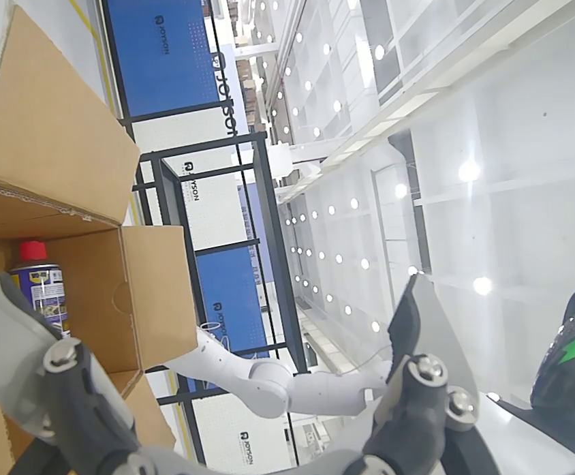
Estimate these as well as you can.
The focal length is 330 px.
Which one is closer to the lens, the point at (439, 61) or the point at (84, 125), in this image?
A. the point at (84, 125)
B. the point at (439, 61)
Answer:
A. the point at (84, 125)
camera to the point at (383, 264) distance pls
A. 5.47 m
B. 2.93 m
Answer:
A. 5.47 m
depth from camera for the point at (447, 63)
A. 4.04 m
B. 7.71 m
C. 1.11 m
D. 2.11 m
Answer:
A. 4.04 m
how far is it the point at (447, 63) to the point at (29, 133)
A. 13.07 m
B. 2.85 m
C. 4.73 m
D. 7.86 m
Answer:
C. 4.73 m
